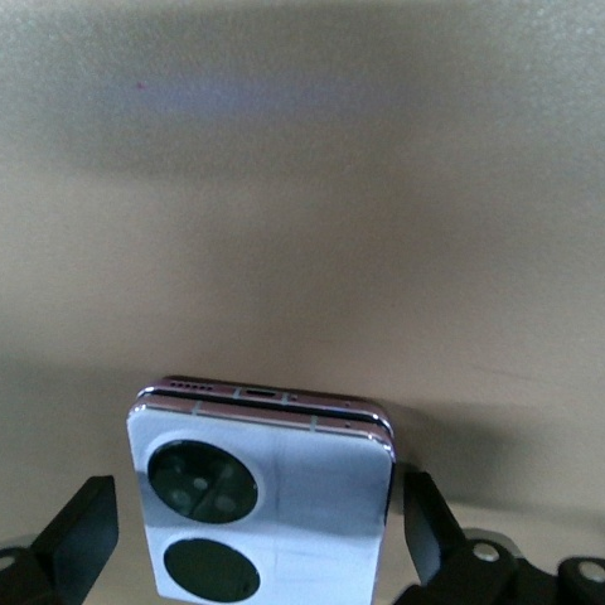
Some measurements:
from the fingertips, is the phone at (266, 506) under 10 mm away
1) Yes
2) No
2) No
